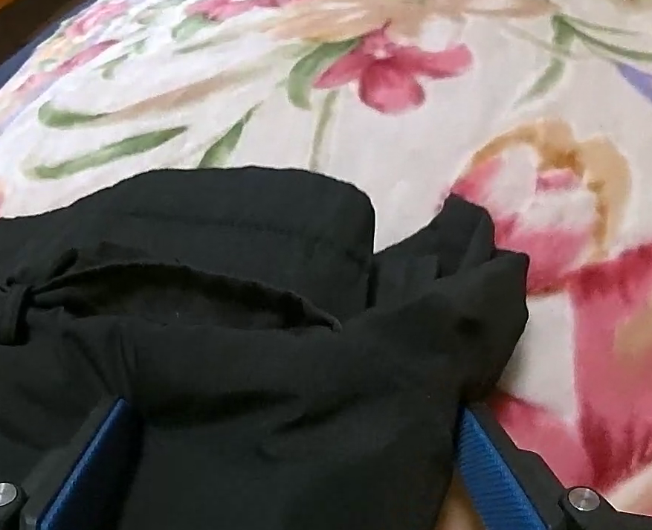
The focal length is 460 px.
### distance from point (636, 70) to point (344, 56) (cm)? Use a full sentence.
Point (344, 56) lies at a distance from point (636, 70) of about 20.4 cm.

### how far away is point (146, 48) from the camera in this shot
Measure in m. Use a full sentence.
The estimated depth of point (146, 48) from the camera is 0.388 m.

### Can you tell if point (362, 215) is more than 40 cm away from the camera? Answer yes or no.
No.

